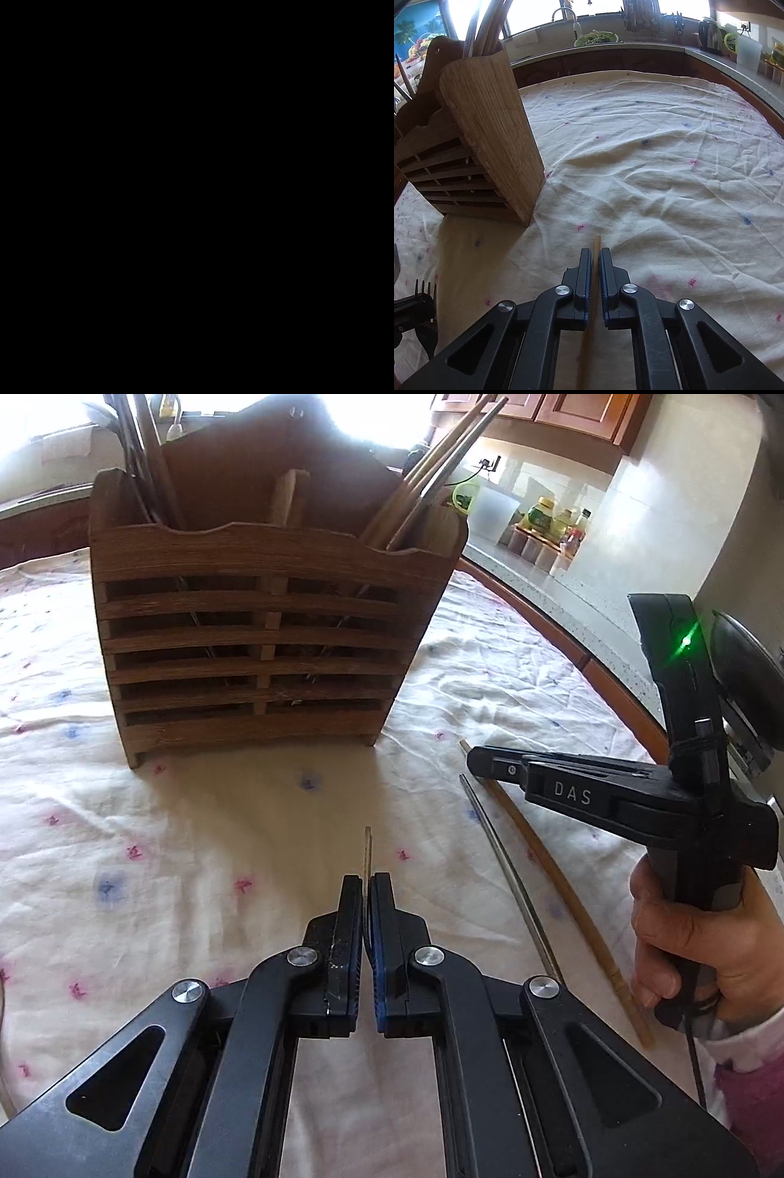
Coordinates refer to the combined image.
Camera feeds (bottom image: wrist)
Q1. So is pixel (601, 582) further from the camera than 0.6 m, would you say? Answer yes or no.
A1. Yes.

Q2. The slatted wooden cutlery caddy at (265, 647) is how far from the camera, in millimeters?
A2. 139 mm.

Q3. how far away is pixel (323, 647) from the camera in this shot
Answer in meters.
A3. 0.154 m.

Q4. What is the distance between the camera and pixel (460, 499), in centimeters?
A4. 81.5 cm.

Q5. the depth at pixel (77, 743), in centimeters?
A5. 14.3 cm.

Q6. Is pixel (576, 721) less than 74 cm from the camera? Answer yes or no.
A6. Yes.

